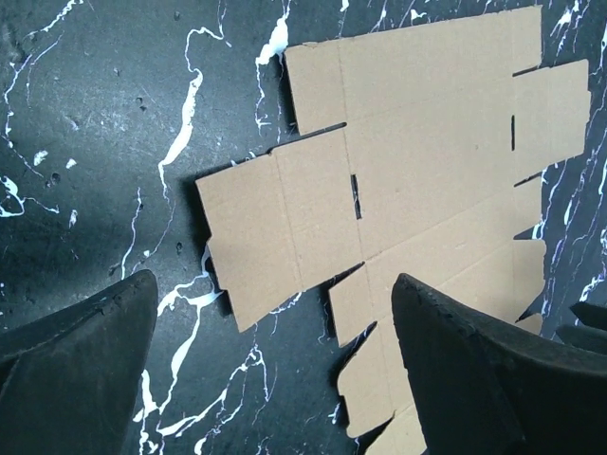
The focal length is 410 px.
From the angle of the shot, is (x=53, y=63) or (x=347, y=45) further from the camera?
(x=347, y=45)

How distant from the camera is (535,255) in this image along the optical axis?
412 millimetres

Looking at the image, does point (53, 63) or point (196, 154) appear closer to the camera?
point (53, 63)

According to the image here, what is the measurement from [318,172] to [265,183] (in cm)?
3.6

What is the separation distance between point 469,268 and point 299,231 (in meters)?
0.180

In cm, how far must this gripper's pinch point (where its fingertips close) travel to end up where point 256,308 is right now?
9.5

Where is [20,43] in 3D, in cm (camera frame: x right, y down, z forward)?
(-11.1, -7.3, 15.4)

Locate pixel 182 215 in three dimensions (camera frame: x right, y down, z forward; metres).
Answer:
(-0.061, -0.006, 0.204)

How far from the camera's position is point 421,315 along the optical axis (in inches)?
4.72

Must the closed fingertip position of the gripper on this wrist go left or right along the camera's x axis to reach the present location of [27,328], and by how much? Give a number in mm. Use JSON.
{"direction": "left", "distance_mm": 51}

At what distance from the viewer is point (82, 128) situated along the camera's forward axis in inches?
6.76

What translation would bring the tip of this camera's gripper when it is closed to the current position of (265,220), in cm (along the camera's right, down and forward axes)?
(-1.1, -2.3, 8.2)

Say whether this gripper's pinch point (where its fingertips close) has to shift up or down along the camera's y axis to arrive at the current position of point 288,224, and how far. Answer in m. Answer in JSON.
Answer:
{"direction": "up", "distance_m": 0.021}

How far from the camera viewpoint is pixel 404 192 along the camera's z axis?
29.1 centimetres

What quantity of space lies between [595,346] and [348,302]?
0.207 m

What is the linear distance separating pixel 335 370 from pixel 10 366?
0.242 m

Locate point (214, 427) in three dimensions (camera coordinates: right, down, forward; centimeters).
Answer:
(-5.2, 11.7, 23.6)

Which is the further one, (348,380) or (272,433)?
(348,380)

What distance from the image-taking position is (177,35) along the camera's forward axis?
187 mm

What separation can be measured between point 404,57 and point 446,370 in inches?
8.78

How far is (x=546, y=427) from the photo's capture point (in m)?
0.065

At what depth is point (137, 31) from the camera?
0.581 feet

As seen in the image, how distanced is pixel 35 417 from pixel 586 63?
0.495 meters

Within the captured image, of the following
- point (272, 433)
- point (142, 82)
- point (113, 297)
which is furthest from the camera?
point (272, 433)

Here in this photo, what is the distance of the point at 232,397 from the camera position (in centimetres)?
24.0

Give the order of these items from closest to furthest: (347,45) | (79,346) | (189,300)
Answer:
(79,346) → (189,300) → (347,45)

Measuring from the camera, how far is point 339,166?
0.254m
